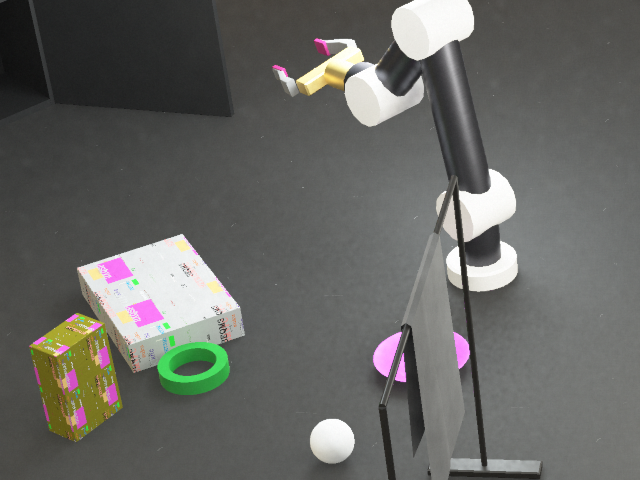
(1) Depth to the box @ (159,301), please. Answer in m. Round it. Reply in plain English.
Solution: Depth: 3.3 meters.
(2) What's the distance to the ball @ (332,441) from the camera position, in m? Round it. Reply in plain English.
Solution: I'd say 2.9 meters.
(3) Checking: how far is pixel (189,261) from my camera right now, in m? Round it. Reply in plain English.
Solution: Estimated at 3.3 meters.
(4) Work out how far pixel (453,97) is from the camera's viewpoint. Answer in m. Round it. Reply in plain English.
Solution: The depth is 3.1 meters.
